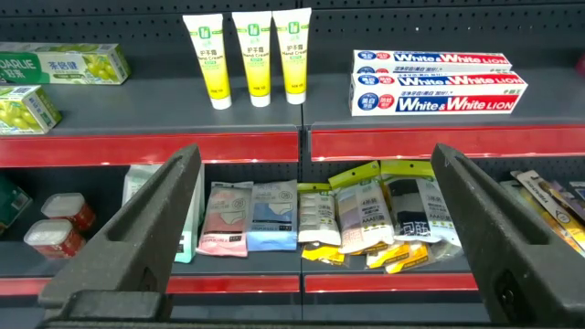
Who's closer to the camera, the yellow-green tubes located at (247, 55) or the spot at pixel (532, 20)? Answer: I'd say the yellow-green tubes located at (247, 55).
The spot at pixel (370, 70) and the spot at pixel (91, 207): which of them is farther from the lens? Answer: The spot at pixel (91, 207).
How far is it from the spot at pixel (129, 221) over to the yellow-green tubes located at (247, 55)? Answer: I'd say 0.325 metres.
From this vantage point, how far off is the spot at pixel (129, 221)? Answer: Roughly 0.086 metres from the viewpoint.
Judging by depth only, is the spot at pixel (350, 263) nearer to the viewer than the spot at pixel (384, 108)? Reply YES or NO. Answer: NO
Next, the distance between the spot at pixel (370, 70) and the spot at pixel (350, 263). Answer: Estimated: 0.443 metres.
